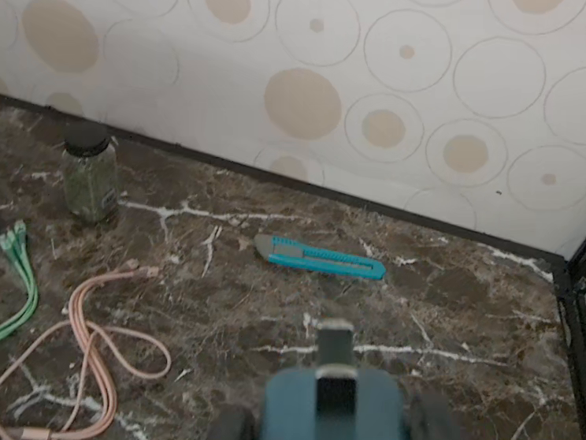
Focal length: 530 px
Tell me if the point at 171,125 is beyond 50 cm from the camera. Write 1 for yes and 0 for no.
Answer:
1
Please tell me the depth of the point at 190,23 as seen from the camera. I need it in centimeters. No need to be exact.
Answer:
64 cm
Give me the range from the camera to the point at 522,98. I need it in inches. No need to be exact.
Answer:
24 in
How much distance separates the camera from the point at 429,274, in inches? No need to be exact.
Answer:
26 in
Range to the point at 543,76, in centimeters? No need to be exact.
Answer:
57 cm
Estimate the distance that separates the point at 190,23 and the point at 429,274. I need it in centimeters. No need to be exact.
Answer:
42 cm
